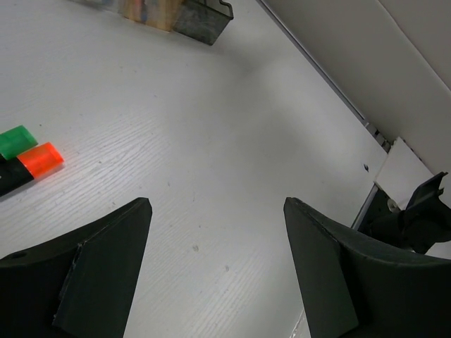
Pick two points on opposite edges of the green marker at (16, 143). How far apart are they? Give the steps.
Physical size ≈ 2.6 cm
Edge pixels: (9, 129), (21, 152)
Size in the image = √((21 − 9)² + (152 − 129)²) = 26 px
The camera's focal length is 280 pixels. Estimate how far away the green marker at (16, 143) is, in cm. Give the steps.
Distance = focal length × physical size / size in the image = 280 × 2.6 / 26 = 28.0 cm
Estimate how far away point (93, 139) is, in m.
0.317
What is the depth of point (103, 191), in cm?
29.9
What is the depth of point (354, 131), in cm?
57.6
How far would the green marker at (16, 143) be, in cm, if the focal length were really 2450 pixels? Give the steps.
Distance = focal length × physical size / size in the image = 2450 × 2.6 / 26 = 245.0 cm
